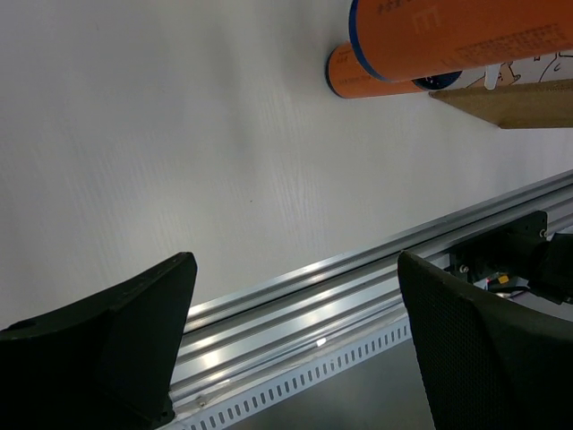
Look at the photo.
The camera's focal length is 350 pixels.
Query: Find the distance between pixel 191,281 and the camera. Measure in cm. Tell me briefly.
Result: Pixel 191,281 lies at roughly 14.4 centimeters from the camera.
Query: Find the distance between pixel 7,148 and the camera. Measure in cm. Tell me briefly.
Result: Pixel 7,148 lies at roughly 27.6 centimeters from the camera.
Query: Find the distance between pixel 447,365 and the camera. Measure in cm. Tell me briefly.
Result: Pixel 447,365 lies at roughly 10.0 centimeters from the camera.
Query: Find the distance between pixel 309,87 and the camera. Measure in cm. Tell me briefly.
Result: Pixel 309,87 lies at roughly 36.3 centimeters from the camera.
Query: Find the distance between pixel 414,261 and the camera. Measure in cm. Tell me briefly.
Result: Pixel 414,261 lies at roughly 13.0 centimeters from the camera.
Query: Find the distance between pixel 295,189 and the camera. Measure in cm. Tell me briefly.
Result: Pixel 295,189 lies at roughly 38.5 centimeters from the camera.
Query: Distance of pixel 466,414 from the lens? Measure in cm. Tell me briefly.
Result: Relative to the camera, pixel 466,414 sits at a depth of 8.9 centimeters.
